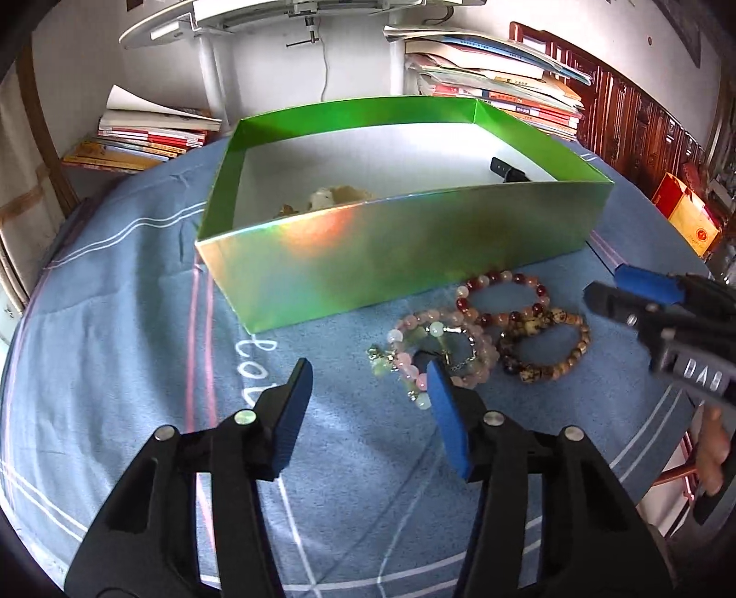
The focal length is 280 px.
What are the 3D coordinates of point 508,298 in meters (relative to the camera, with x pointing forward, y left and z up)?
(0.171, -0.093, -0.004)

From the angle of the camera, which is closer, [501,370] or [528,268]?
[501,370]

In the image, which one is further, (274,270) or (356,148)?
(356,148)

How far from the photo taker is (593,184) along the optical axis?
13.8cm

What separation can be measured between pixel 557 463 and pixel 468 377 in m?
0.07

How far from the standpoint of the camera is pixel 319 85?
0.46 m

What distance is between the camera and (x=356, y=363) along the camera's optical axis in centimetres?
14.7

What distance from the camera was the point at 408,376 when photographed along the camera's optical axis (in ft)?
0.43

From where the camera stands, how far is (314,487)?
0.347 ft

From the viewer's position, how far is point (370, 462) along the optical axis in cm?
11.4

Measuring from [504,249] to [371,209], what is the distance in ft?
0.32

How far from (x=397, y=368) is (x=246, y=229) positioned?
9.9cm

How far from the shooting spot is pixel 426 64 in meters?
0.33

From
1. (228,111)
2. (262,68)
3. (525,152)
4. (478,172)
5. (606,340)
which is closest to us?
(606,340)

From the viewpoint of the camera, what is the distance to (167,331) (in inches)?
6.22

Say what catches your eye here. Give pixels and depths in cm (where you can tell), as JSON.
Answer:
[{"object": "brown wooden bead bracelet", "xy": [547, 350]}, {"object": "green box", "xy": [414, 257], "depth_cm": 14.5}, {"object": "black watch", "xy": [506, 171], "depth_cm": 25.8}, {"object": "red bag", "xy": [688, 216]}, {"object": "red-and-white bead bracelet", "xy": [503, 294]}, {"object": "pink bead bracelet", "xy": [437, 345]}]

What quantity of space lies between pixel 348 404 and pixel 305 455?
1.35 inches

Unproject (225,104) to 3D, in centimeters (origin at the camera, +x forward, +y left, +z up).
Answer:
(42.9, 28.8, 38.1)
